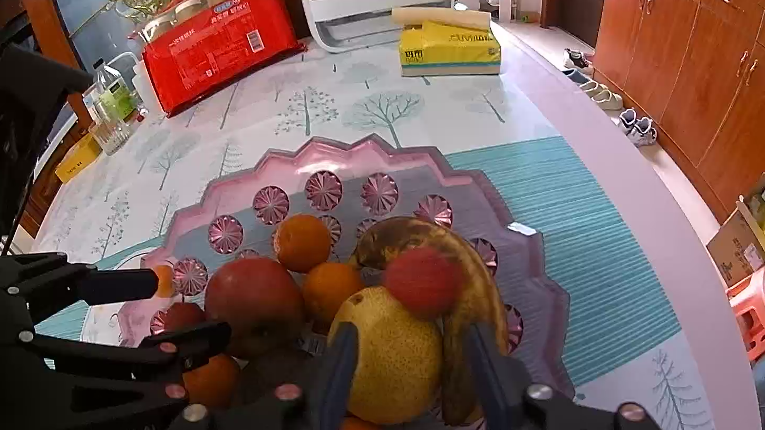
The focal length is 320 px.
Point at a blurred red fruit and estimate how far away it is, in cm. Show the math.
Position in the image: (422, 282)
Opposite edges: (399, 254), (453, 307)
Apparent size = √((453 - 399)² + (307 - 254)²) = 76 px
Actual size ≈ 3.6 cm
Depth = focal length × actual size / apparent size = 320 × 3.6 / 76 = 15.2 cm
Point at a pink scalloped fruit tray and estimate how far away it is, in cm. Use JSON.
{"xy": [522, 300], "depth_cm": 15.2}
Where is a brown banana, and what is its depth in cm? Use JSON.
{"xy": [464, 263], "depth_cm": 15.4}
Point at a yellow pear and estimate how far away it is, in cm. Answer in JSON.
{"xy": [396, 358], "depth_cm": 13.4}
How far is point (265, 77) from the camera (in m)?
0.460
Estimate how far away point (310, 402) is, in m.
0.074
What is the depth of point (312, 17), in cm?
40.2
